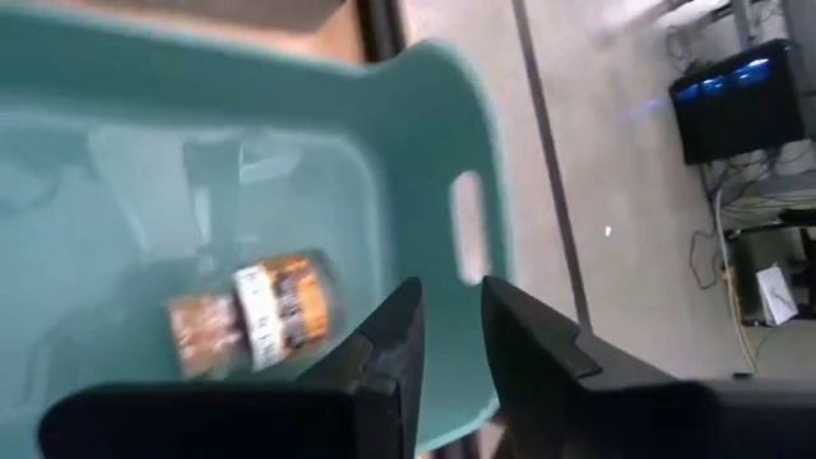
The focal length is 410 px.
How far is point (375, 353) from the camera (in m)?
0.066
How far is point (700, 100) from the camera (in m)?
2.092
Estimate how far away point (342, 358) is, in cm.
6.5
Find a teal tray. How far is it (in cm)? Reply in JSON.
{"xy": [205, 153], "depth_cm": 17.9}
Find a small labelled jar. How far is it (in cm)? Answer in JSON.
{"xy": [245, 329], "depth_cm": 14.3}
